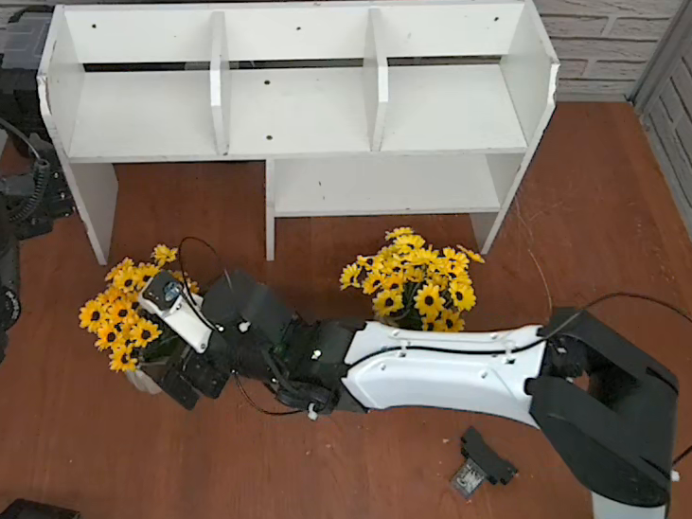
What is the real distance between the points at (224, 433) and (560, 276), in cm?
52.8
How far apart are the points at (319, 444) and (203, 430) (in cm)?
14.8
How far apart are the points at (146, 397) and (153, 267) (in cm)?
19.3
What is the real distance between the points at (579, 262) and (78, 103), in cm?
76.2
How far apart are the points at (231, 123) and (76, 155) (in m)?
0.19
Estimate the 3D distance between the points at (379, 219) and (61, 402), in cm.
52.3
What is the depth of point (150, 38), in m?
0.85
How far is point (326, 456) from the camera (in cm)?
85.0
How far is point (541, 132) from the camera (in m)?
0.82
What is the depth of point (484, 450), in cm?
84.2
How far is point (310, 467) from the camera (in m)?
0.84
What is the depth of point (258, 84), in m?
0.90
